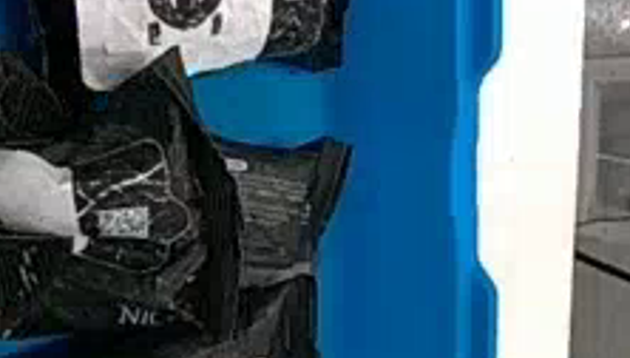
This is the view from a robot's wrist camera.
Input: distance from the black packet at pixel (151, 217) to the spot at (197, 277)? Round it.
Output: Straight line: 3 centimetres.
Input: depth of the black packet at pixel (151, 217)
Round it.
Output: It's about 17 centimetres away.
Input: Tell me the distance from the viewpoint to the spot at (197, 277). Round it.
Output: Depth: 19 centimetres.
